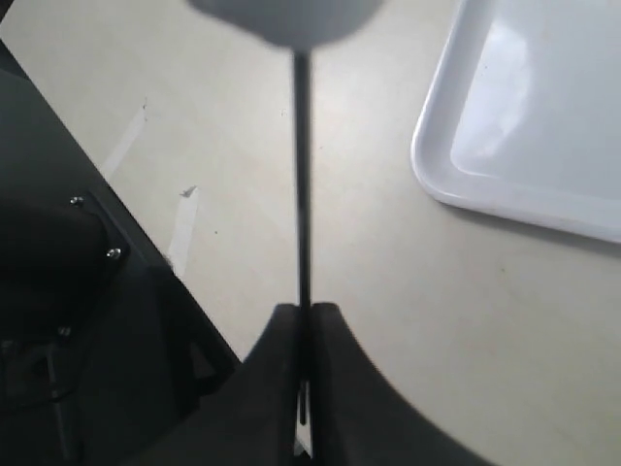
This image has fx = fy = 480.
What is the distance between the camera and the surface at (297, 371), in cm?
The depth is 9.1 cm.
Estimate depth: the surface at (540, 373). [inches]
7.8 in.
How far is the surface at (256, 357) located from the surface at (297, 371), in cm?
About 0.8 cm, straight-line.
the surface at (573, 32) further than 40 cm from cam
No
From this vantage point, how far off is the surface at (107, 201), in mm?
Somewhere near 352 mm.
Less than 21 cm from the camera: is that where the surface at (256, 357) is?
Yes
